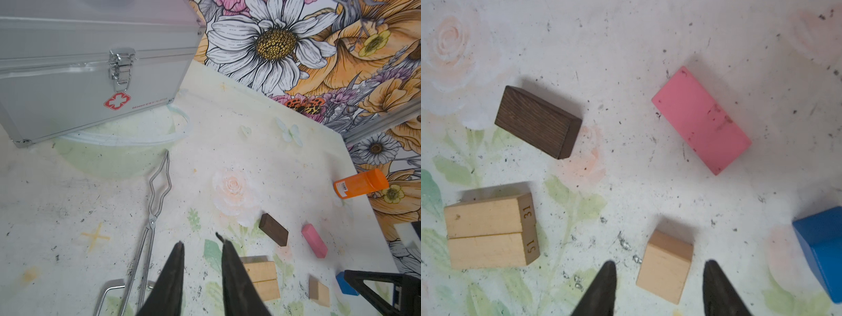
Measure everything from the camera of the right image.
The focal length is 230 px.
What move in the gripper's own frame would carry the fingertips to the pink bar at (x=702, y=120) in metres? Tell me briefly.
=> The pink bar at (x=702, y=120) is 0.028m right, 0.036m up and 0.067m forward.
How far would the fingers have to move in a straight line to touch the tan cube at (x=664, y=266) in metres? Tell me briefly.
=> It's 0.054m.
In this image, is the dark brown bar at (x=538, y=122) less than 0.05m from the tips of the fingers? Answer yes or no.
=> No.
